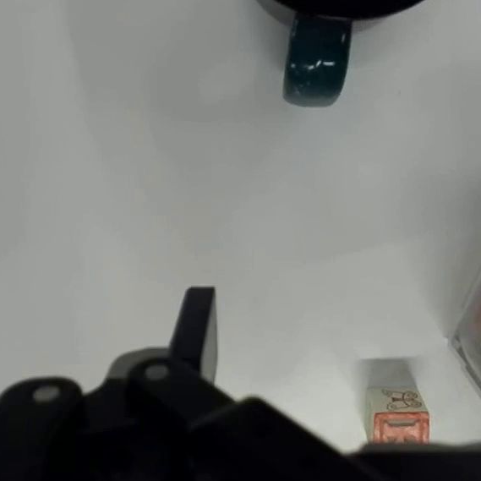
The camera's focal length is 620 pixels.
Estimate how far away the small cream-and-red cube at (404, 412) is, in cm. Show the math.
Real span ≈ 3.3 cm
Edge pixels: (366, 412), (429, 412)
Span in the image = 429 − 366 = 63 px
Depth = focal length × real span / span in the image = 620 × 3.3 / 63 = 32.5 cm
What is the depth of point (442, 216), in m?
0.340
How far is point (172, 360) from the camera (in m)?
0.120
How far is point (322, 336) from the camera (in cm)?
35.6
